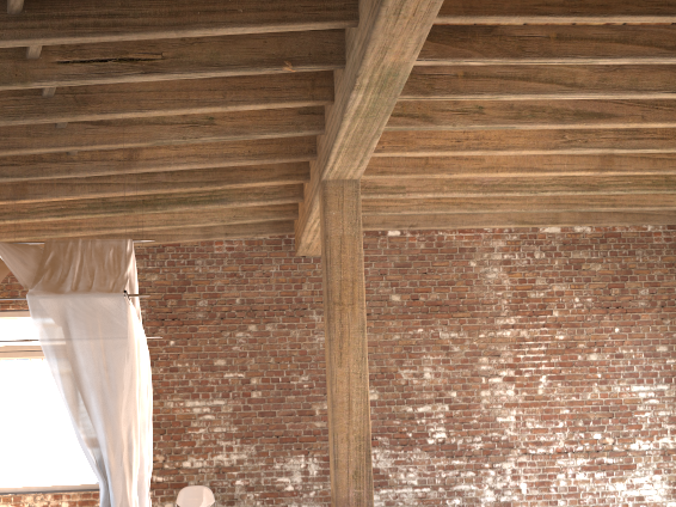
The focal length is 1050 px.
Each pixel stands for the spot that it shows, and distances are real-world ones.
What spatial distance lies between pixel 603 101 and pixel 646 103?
0.33 metres

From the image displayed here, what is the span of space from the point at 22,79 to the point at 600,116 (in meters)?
4.17

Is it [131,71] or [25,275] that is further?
[25,275]

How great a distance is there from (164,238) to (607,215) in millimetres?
4524

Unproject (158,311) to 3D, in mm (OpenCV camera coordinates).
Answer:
(-1774, 568, 10381)

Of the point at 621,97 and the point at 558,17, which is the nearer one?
the point at 558,17

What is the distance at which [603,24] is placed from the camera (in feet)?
22.8

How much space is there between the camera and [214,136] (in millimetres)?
7718

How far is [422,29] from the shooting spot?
224 inches

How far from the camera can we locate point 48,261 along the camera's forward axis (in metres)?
7.37

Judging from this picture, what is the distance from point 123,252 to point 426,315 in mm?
3977

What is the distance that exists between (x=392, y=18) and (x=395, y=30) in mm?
142

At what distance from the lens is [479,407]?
34.6 ft

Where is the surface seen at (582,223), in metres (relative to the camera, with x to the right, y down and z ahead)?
(2.49, -0.30, 11.05)

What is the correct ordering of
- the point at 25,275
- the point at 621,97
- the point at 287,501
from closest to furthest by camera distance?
1. the point at 25,275
2. the point at 621,97
3. the point at 287,501

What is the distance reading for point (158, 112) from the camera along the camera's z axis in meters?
7.12

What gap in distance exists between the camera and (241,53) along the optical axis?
663cm

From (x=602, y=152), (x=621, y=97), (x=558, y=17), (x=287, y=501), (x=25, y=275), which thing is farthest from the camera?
(x=287, y=501)

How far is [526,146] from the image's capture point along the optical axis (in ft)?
28.3

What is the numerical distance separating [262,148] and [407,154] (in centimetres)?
115

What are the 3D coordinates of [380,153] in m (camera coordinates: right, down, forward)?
(0.32, -0.76, 8.47)

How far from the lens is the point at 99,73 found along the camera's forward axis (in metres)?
6.49
